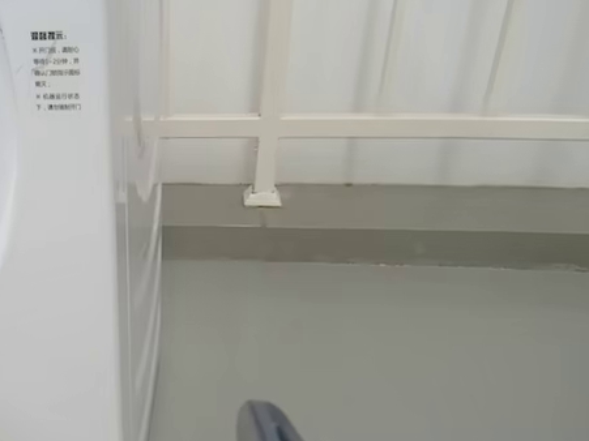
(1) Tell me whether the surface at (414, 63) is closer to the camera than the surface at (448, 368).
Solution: no
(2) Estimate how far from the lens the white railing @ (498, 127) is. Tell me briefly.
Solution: Around 1.26 meters.
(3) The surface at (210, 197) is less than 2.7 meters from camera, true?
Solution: yes
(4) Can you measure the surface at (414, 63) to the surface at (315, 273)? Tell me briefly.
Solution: roughly 0.40 meters
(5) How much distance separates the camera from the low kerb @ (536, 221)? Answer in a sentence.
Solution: It's 1.30 meters away.
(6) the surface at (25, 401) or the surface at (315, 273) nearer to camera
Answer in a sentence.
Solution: The surface at (25, 401) is closest.
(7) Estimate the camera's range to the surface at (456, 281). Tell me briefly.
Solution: About 1.23 meters.
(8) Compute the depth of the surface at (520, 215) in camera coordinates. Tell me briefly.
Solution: 1.32 meters or so.
